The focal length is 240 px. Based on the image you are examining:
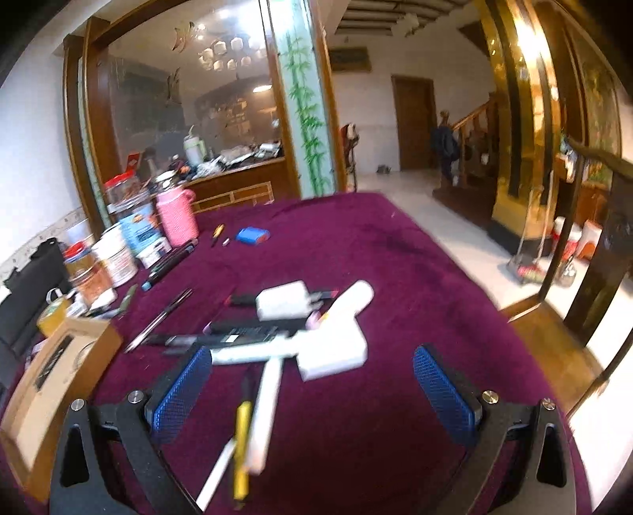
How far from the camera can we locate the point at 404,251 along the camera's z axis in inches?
14.50

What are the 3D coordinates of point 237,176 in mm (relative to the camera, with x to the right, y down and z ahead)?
(-403, -422, 1156)

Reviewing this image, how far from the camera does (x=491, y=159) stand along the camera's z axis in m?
2.356

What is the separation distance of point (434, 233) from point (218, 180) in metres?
1.831

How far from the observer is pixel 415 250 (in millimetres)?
357

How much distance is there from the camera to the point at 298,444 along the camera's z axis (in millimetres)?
144

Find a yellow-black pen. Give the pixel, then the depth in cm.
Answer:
(242, 448), 13.6 cm

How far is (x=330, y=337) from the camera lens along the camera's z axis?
0.207 metres

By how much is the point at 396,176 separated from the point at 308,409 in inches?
175.47

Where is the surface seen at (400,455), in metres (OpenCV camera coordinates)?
(0.061, 0.140, 0.123)

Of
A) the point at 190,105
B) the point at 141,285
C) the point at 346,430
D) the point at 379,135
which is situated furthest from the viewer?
the point at 379,135

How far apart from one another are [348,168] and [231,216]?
2.824m

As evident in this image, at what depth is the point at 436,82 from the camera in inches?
137.25

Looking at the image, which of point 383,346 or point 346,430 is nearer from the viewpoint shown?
point 346,430

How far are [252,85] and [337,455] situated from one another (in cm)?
150.0

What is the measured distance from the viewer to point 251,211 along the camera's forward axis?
0.669 meters

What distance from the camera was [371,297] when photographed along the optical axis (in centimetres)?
26.3

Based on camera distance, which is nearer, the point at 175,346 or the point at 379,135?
the point at 175,346
